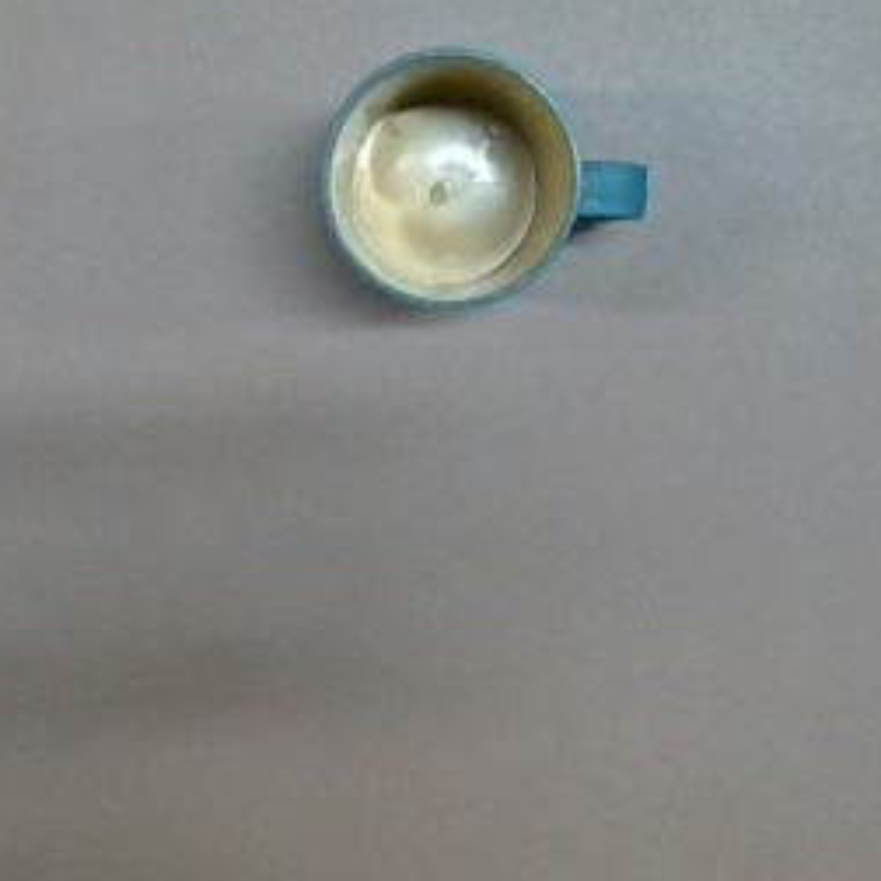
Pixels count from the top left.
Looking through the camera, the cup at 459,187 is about 0.510 m away.
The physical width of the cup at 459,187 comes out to 0.090 m.
